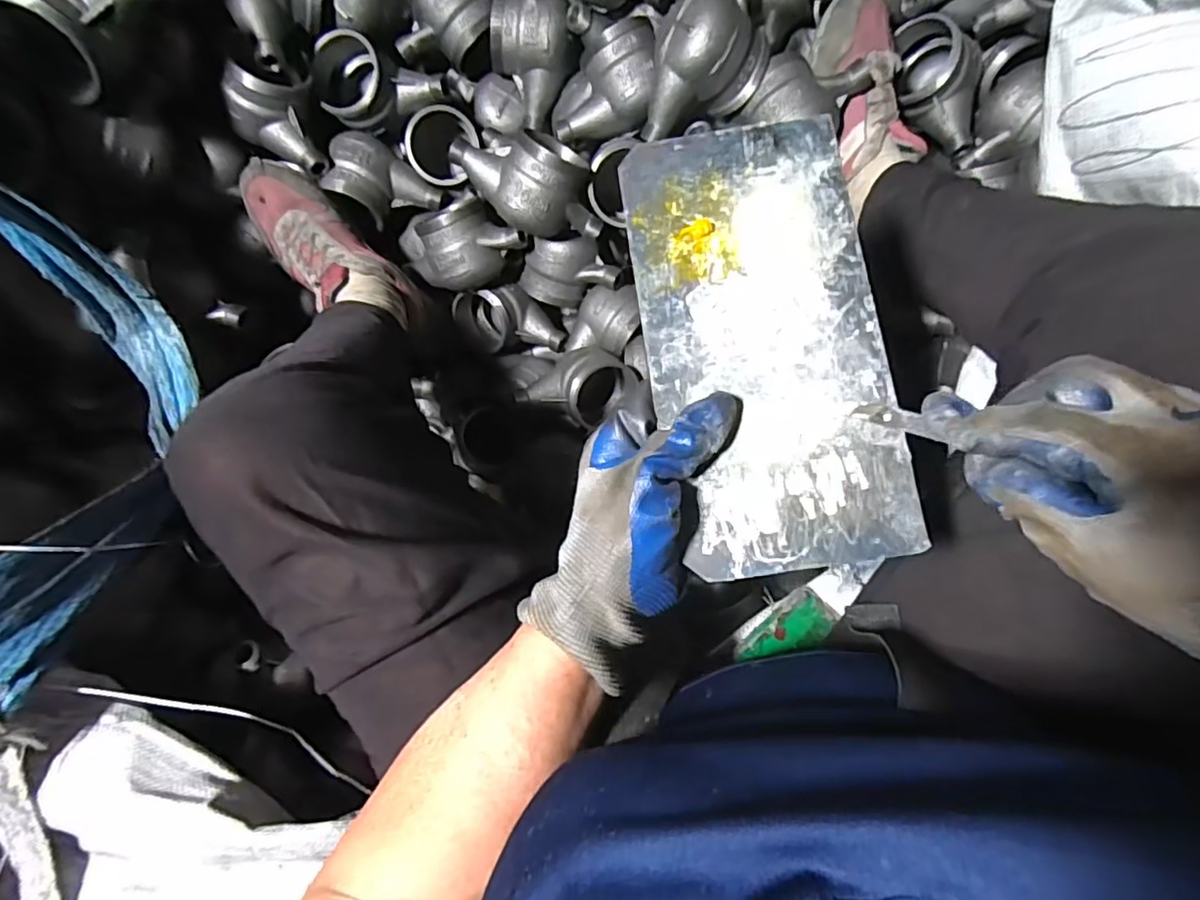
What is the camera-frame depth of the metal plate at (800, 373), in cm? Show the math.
Edges: (721, 129), (812, 570)
True size across the line of sight ~ 23.1 cm
Apparent size = sqrt((812 - 721)**2 + (570 - 129)**2) = 450 px
Focal length ~ 600 px
Depth = focal length * true size / apparent size = 600 * 23.1 / 450 = 30.8 cm
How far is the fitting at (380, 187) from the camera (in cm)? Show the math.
Edges: (334, 135), (434, 210)
True size across the line of sight ~ 13.5 cm
Apparent size = sqrt((434 - 334)**2 + (210 - 135)**2) = 125 px
Depth = focal length * true size / apparent size = 600 * 13.5 / 125 = 64.8 cm
